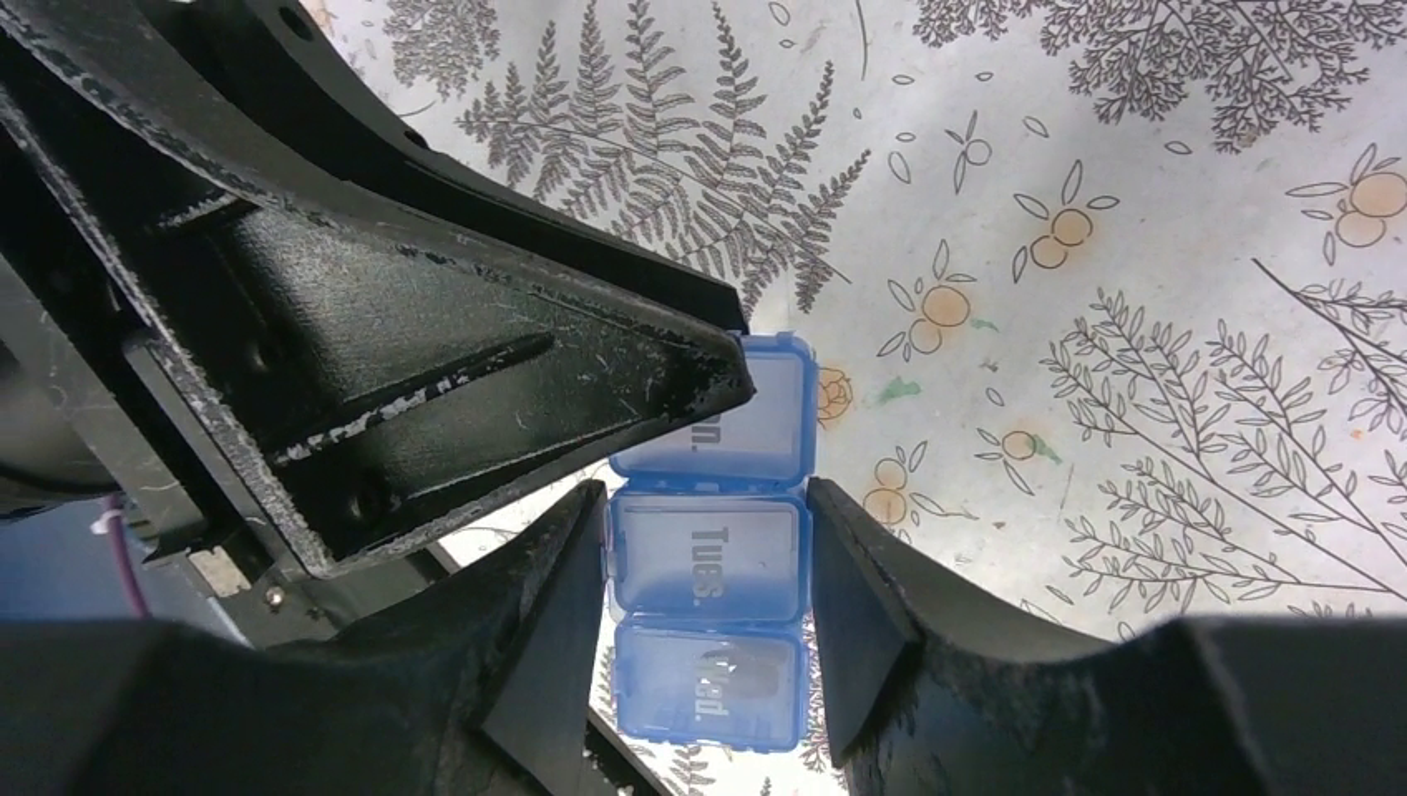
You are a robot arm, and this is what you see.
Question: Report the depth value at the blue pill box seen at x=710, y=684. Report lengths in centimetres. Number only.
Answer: 14.3

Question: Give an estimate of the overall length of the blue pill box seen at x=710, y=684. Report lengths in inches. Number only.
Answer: 1.5

